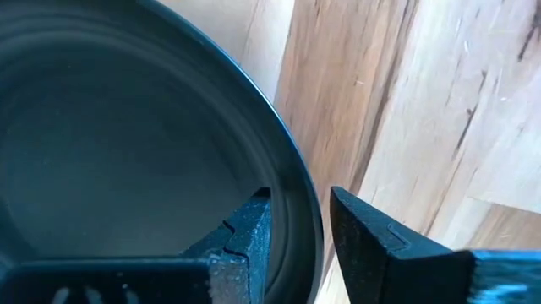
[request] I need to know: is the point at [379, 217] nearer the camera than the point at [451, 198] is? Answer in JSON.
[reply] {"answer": true}
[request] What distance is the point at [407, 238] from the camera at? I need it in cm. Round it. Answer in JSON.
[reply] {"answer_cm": 6}
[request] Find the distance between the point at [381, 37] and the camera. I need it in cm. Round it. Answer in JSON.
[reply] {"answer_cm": 10}
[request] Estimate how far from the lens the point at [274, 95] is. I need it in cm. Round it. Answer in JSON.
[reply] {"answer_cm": 11}
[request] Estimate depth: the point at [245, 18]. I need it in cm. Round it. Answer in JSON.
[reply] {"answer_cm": 10}
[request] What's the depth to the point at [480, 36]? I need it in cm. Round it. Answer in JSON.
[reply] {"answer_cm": 10}
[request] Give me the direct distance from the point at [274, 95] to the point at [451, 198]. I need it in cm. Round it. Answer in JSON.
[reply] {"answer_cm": 9}
